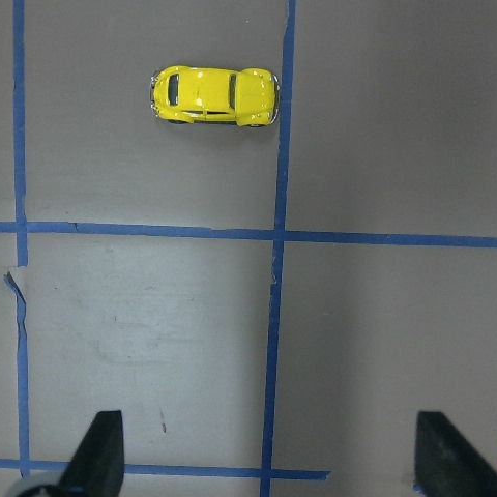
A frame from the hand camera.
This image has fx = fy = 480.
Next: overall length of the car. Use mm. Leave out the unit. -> 114
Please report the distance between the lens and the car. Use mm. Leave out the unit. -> 406
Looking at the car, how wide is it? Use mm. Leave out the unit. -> 45
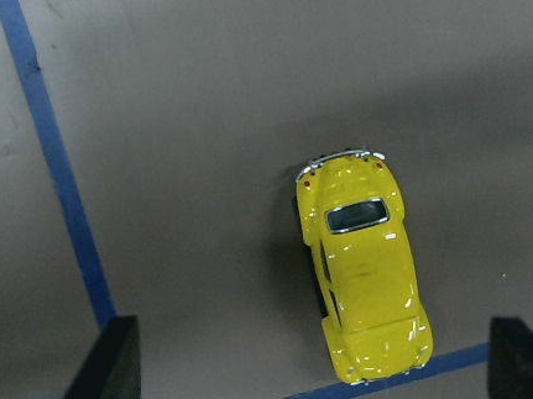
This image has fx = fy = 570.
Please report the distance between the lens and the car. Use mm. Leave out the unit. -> 245
